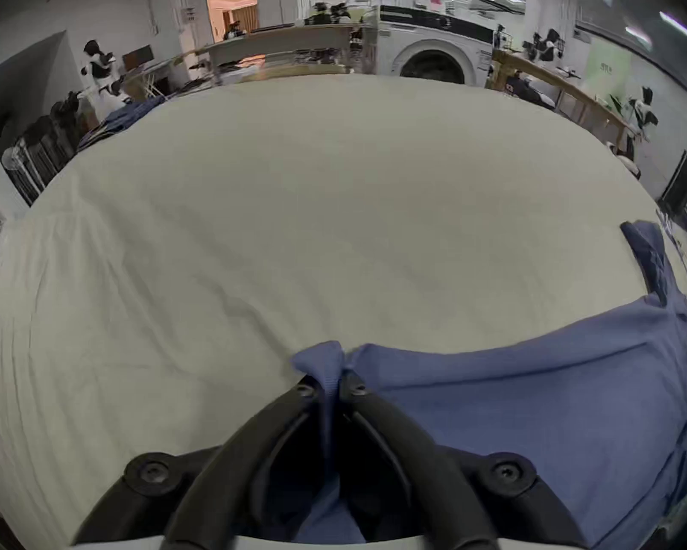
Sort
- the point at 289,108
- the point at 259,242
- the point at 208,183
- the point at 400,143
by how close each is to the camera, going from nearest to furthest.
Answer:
the point at 259,242 → the point at 208,183 → the point at 400,143 → the point at 289,108

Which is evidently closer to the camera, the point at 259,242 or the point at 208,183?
the point at 259,242

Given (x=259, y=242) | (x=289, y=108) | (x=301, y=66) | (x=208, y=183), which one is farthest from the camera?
(x=301, y=66)

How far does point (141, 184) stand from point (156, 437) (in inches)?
11.17

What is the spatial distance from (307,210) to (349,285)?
76 millimetres

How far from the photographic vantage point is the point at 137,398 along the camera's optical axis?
9.8 cm

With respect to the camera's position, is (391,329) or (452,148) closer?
(391,329)

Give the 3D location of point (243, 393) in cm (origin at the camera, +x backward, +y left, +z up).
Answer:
(-11.0, 5.1, -6.2)

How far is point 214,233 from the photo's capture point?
0.170m

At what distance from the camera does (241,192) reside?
199 millimetres

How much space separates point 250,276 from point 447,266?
0.131 m

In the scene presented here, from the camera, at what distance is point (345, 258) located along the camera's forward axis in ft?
0.521

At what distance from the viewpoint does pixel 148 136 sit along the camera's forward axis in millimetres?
327

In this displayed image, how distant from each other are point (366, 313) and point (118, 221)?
26.5 centimetres

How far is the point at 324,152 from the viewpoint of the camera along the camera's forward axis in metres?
0.240

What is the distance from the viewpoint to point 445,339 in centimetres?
12.9

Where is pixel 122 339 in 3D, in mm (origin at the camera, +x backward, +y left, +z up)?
(-117, 150, -47)

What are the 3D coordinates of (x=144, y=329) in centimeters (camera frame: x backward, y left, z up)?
(-12.3, 13.0, -3.8)

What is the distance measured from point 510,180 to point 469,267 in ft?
0.541

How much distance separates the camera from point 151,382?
0.346 feet

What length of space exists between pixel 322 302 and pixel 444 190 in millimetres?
157

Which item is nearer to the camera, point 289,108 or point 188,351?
point 188,351

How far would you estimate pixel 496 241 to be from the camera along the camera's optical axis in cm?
17.2
